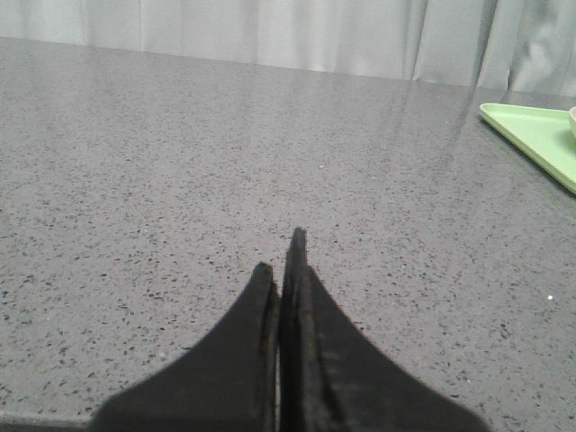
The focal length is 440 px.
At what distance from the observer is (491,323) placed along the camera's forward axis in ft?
0.739

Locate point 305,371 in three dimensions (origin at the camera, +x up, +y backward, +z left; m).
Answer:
(-0.030, -0.076, -0.003)

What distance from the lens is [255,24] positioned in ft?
2.324

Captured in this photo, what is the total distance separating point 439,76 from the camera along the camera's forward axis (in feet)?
2.434

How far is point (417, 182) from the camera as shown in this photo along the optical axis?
1.222 ft

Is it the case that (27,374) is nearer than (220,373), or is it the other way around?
(220,373)

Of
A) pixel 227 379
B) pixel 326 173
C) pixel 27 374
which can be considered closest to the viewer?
pixel 227 379

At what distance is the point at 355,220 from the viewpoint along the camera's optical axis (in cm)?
30.4

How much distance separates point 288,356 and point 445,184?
0.312 meters

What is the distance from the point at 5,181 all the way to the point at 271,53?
508 millimetres

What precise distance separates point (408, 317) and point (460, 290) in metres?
0.044

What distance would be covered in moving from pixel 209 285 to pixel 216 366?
6.41 inches

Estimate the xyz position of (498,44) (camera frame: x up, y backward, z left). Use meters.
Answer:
(0.244, -0.717, -0.337)

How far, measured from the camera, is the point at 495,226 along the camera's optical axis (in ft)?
1.041

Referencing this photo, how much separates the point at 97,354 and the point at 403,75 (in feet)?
2.220

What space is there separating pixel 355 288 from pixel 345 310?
0.019m

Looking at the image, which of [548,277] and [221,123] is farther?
[221,123]

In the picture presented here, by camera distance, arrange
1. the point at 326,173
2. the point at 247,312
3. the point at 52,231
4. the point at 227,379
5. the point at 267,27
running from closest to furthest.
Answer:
1. the point at 227,379
2. the point at 247,312
3. the point at 52,231
4. the point at 326,173
5. the point at 267,27

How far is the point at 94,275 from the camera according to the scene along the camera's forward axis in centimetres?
22.6

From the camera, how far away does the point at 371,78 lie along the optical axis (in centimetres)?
73.0

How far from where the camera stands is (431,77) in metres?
0.743

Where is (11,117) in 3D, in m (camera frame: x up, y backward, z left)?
(0.072, -0.408, 0.255)

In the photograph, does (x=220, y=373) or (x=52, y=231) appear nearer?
(x=220, y=373)
